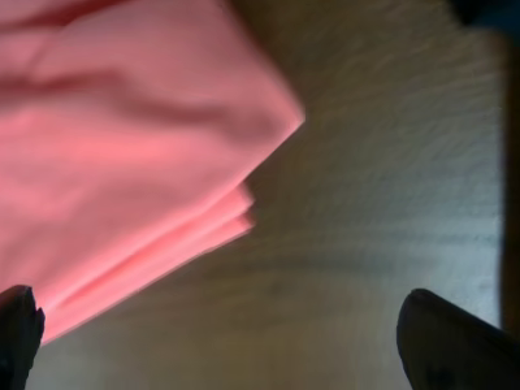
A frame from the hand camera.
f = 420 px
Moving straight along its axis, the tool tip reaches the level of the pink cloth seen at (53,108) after 8cm.
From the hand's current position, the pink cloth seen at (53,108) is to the left.
